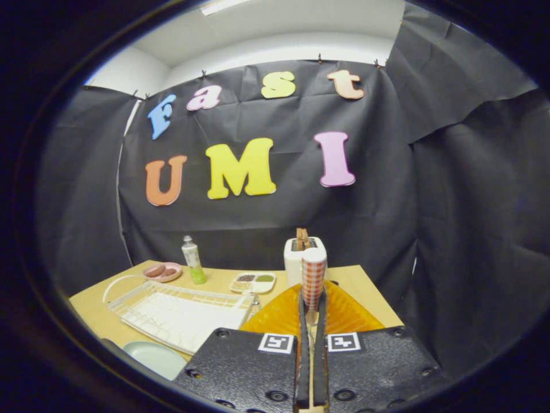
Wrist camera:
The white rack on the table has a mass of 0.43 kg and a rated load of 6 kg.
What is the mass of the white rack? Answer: 0.43 kg
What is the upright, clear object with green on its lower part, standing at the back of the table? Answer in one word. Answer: Bottle
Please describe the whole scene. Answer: A black gripper with square printed markers reaches over a light wooden table that holds several kitchen items, including a rack and some dishes. Black sheeting hangs behind the table, with large colourful letters on it. The view is through a round, wide-angle lens with dark edges.
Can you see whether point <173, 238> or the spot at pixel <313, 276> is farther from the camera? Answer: point <173, 238>
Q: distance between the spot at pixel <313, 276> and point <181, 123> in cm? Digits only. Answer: 121.1
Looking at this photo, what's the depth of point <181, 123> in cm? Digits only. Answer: 91.7
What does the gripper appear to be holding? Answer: A red and white checkered handle
